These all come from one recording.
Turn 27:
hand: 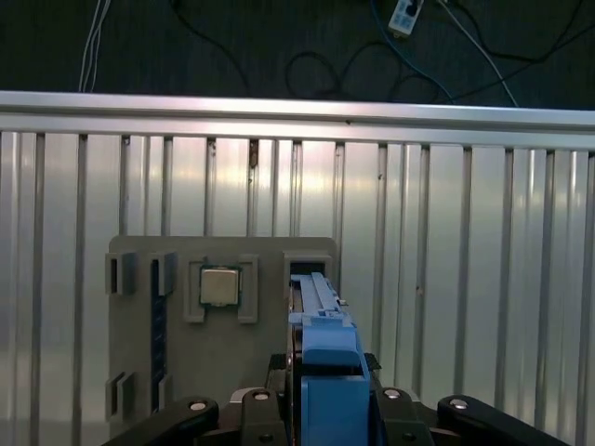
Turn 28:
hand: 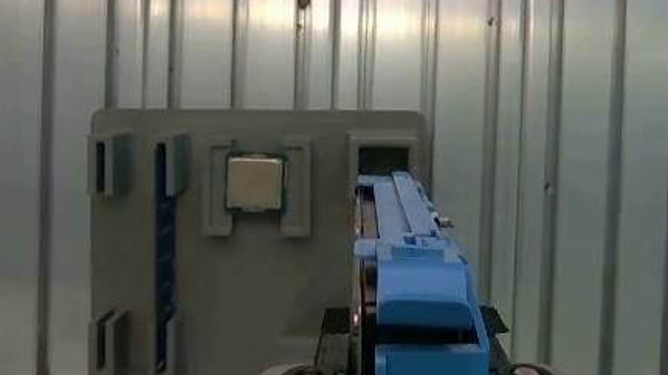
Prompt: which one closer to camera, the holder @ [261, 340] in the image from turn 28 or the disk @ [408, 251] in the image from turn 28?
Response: The disk, it seems.

